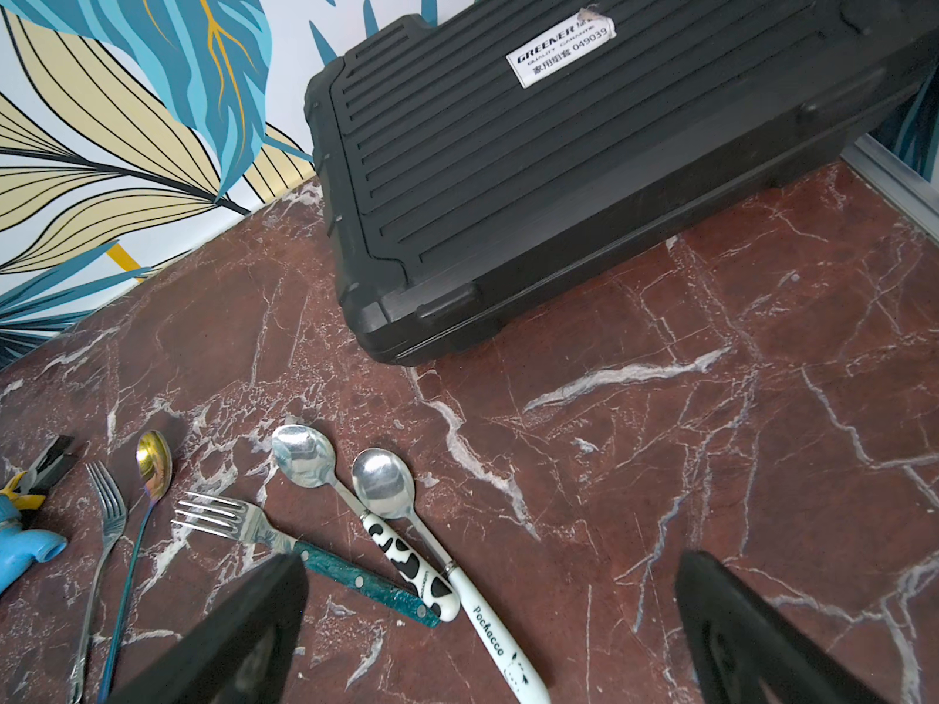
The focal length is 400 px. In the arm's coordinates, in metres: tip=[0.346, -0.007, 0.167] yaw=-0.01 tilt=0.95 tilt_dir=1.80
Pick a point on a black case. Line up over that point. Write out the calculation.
Black case: pixel (499, 189)
Going straight down, the gripper lands at: (575, 559)
Gap right in the picture ≈ -0.018 m
Gap up in the picture ≈ 0.189 m
Picture right, in the arm's axes = (cos(yaw), sin(yaw)) = (cos(-0.01), sin(-0.01)) = (1.000, -0.010)
Picture up, in the arm's axes = (-sin(yaw), cos(yaw)) = (0.010, 1.000)
Move = gap right × picture right + gap up × picture up = -0.018 × (1.000, -0.010) + 0.189 × (0.010, 1.000) = (-0.016, 0.189) m
New position = tip + move = (0.346, -0.007) + (-0.016, 0.189) = (0.330, 0.182) m
Distance to move = √((-0.016)² + 0.189²) = 0.190 m
Lined up before the move (within 0.02 m)? 0.190 ≥ 0.02, so no
